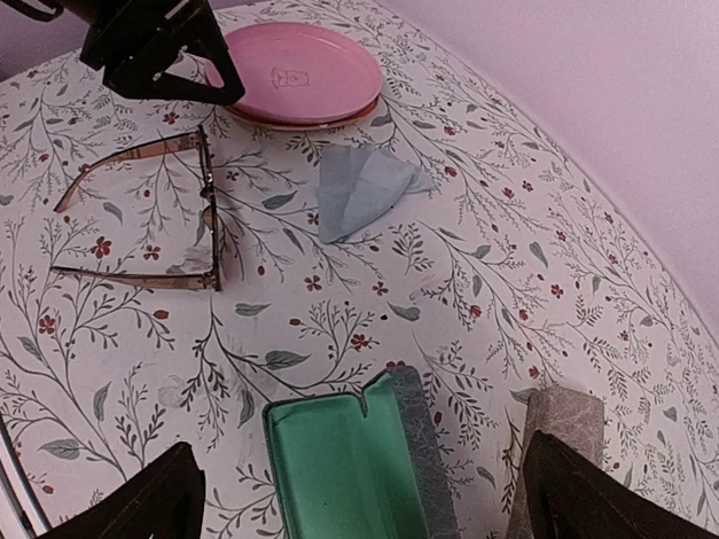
Query: How far into the scene is pixel (561, 434), counting from the camera?
Result: 0.253 meters.
Query: How far is pixel (653, 294) to pixel (311, 372)?
Result: 0.450 meters.
Query: Am I right that pixel (311, 372) is closer to the camera than pixel (374, 133), or not? (yes/no)
Result: Yes.
Query: whats closer to the camera pixel (608, 415) or pixel (467, 143)
Result: Pixel (608, 415).
